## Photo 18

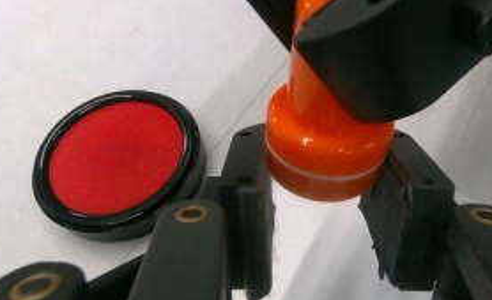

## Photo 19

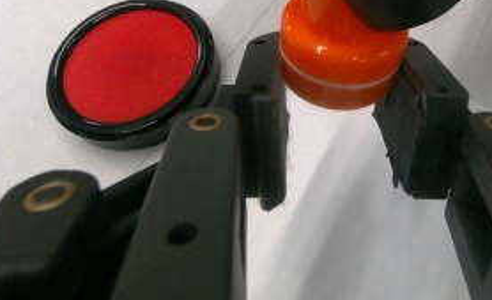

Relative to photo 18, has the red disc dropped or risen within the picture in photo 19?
risen
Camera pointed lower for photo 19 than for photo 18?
yes
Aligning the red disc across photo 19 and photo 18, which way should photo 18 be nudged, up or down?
up
